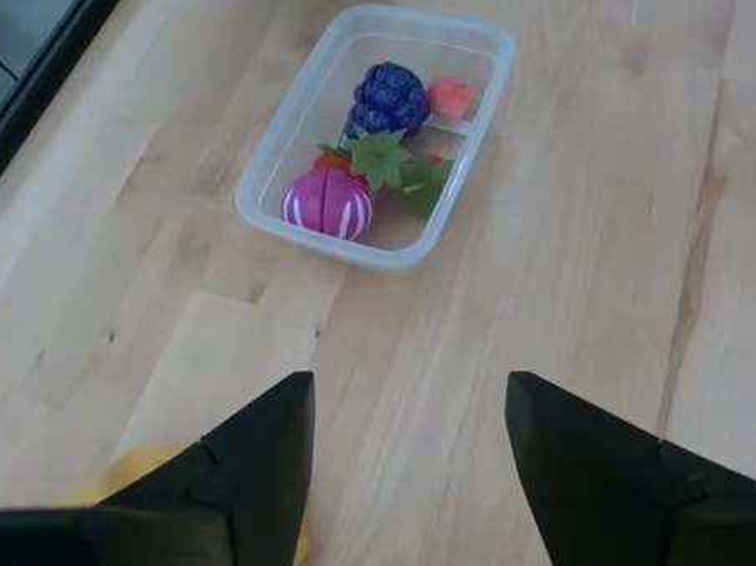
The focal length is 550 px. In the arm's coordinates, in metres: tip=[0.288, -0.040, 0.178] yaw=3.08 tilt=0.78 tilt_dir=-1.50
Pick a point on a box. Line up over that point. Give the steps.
Box: pixel (471, 47)
Where the gripper would land: (436, 490)
Offset right in the picture ≈ 0.037 m
Offset up in the picture ≈ 0.258 m
Picture right, in the arm's axes = (cos(yaw), sin(yaw)) = (cos(3.08), sin(3.08)) = (-0.998, 0.062)
Picture up, in the arm's axes = (-sin(yaw), cos(yaw)) = (-0.062, -0.998)
Move = offset right × picture right + offset up × picture up = 0.037 × (-0.998, 0.062) + 0.258 × (-0.062, -0.998) = (-0.053, -0.255) m
New position = tip + move = (0.288, -0.040) + (-0.053, -0.255) = (0.235, -0.295) m
Distance to move = √((-0.053)² + (-0.255)²) = 0.260 m
Lined up to begin with (within 0.02 m)? 0.260 ≥ 0.02, so no
